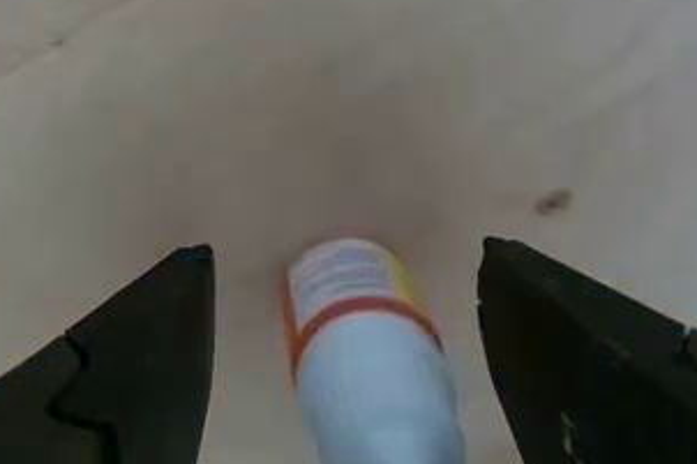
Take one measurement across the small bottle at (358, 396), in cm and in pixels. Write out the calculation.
True size ~ 1.7 cm
Edge pixels: (303, 410), (449, 373)
Size in the image = sqrt((449 - 303)**2 + (410 - 373)**2) = 151 px
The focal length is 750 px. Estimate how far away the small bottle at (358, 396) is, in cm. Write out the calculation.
Depth = focal length * true size / size in the image = 750 * 1.7 / 151 = 8.4 cm
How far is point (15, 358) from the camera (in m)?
0.11
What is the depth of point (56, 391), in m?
0.06
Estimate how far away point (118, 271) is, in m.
0.11
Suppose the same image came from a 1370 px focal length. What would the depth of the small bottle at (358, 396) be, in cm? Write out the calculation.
Depth = focal length * true size / size in the image = 1370 * 1.7 / 151 = 15.4 cm
